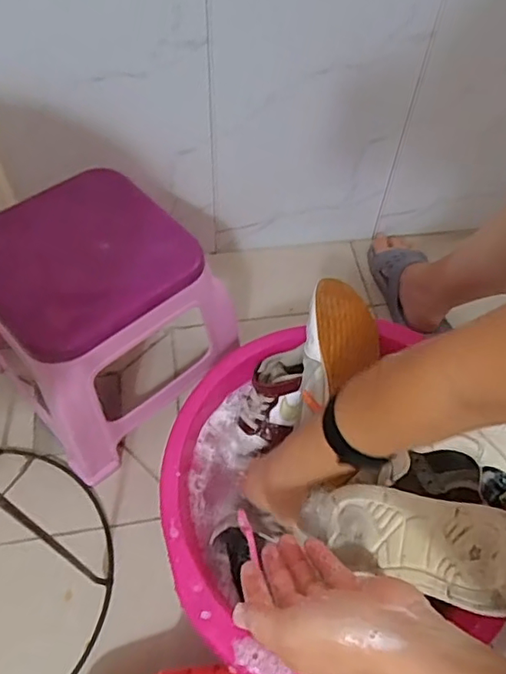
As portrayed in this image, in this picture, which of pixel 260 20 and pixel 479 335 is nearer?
pixel 479 335

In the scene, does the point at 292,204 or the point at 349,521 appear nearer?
the point at 349,521

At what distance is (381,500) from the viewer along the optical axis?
0.582 metres

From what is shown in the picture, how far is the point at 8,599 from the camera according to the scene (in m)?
0.701

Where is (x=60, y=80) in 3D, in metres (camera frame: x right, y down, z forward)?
(-0.243, -0.328, 0.698)

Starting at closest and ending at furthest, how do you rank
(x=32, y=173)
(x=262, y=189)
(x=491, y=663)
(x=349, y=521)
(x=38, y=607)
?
1. (x=491, y=663)
2. (x=349, y=521)
3. (x=38, y=607)
4. (x=32, y=173)
5. (x=262, y=189)

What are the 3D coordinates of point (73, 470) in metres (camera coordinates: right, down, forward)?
(-0.244, 0.182, 0.777)

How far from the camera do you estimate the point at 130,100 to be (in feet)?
2.391

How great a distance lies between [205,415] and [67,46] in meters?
0.477

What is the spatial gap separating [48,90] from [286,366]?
0.467 meters

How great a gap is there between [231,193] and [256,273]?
6.96 inches

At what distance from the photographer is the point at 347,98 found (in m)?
0.753

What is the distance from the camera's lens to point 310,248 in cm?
101.8

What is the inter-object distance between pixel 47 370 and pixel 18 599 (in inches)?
11.88

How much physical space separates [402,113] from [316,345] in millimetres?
411

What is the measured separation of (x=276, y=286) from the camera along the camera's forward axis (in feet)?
3.367

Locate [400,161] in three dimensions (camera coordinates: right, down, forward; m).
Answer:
(0.246, -0.291, 0.882)

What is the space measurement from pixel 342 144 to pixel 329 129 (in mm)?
41

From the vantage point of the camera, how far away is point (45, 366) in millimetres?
613

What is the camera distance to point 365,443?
1.424 ft

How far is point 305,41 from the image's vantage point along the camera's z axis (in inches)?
27.72

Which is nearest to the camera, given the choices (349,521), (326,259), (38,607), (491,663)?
(491,663)

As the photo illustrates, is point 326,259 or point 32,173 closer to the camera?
point 32,173
